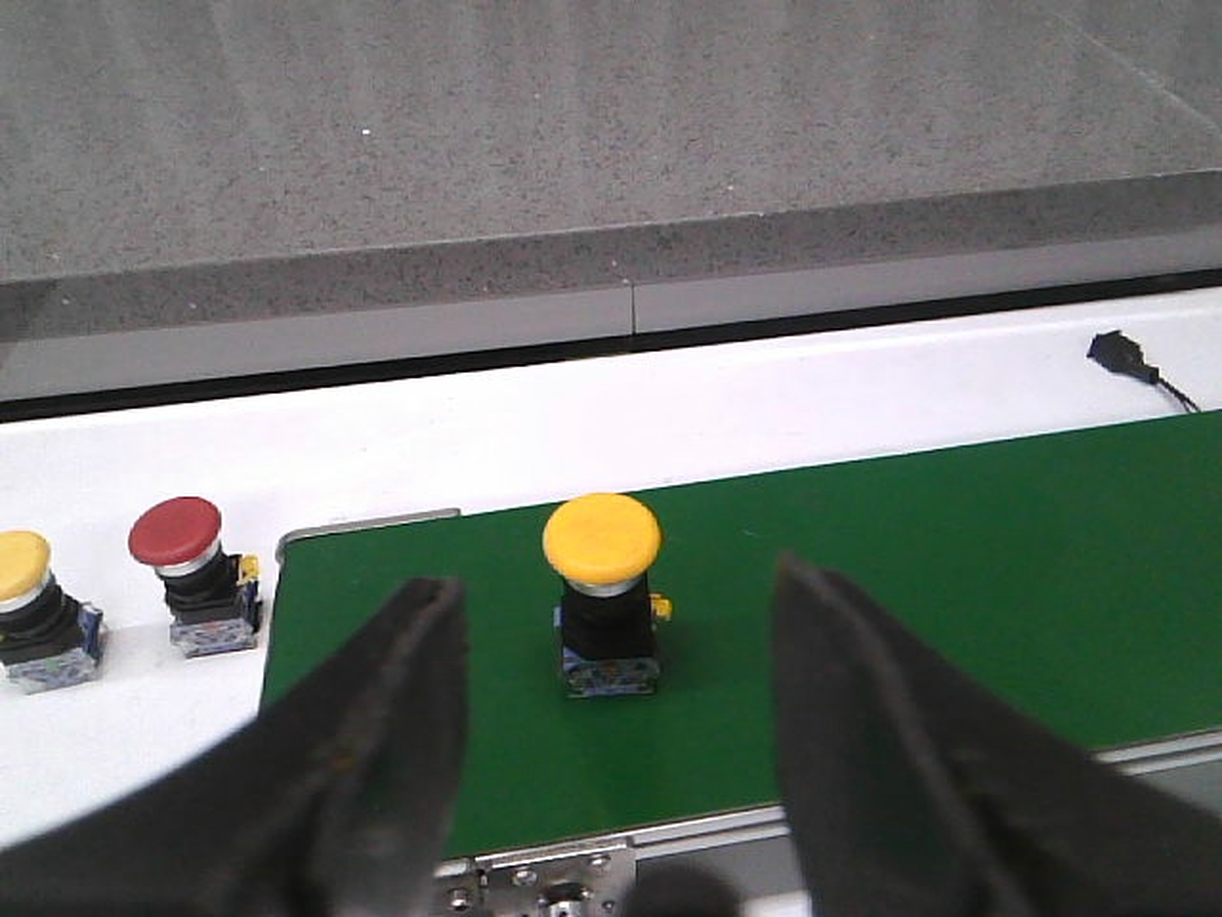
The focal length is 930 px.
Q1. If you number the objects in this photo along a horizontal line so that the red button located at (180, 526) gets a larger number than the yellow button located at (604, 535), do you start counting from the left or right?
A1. right

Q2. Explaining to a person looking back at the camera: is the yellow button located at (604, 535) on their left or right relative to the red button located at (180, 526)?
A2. left

